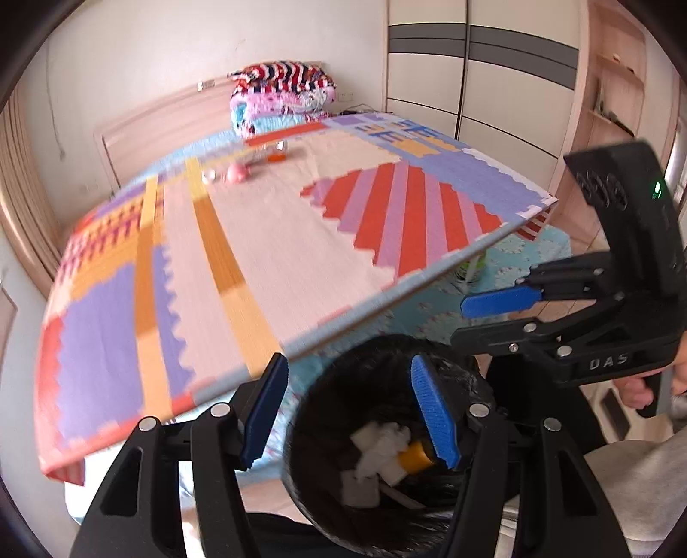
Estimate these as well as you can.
(1) How far into the scene is the point at [352, 105], counting from the camera?
Solution: about 1904 mm
(2) How far into the scene is the point at [492, 271], counting from the camera?
Solution: about 586 mm
(3) How far into the scene is the point at [272, 74], counting from the camera?
Solution: about 1104 mm
(4) How far into the scene is the point at [399, 246], counting from the camera?
Solution: about 233 mm
(5) How far into the scene is the point at [521, 320], counting from the camera?
Solution: about 120 mm
(6) How far into the scene is the point at [411, 322], counting from the camera?
Solution: about 487 mm
(7) Estimate how far from the lens the point at [302, 399] is.
Solution: about 246 mm
